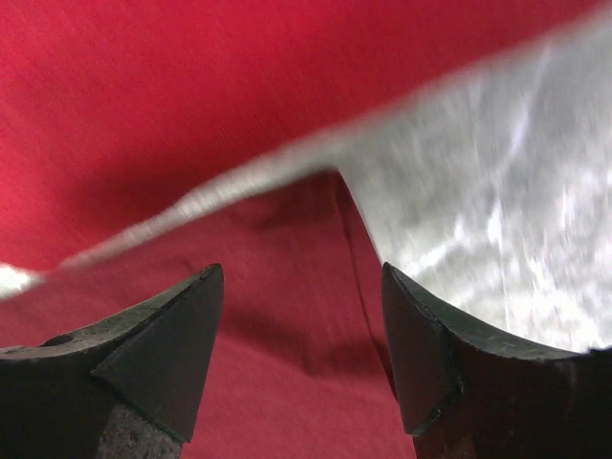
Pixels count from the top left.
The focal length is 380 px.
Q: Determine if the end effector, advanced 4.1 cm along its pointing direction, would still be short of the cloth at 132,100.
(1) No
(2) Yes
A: 2
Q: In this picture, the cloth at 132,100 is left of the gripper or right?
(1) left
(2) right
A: 1
